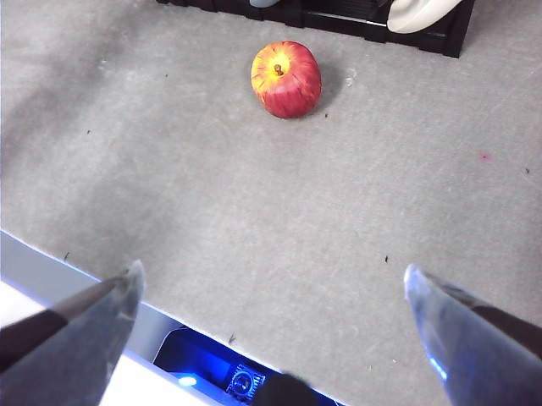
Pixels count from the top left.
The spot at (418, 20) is 7 cm above the work surface.
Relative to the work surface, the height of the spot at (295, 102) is 4 cm.
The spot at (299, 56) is 6 cm above the work surface.
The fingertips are 23 cm off the work surface.
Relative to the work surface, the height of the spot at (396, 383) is 0 cm.
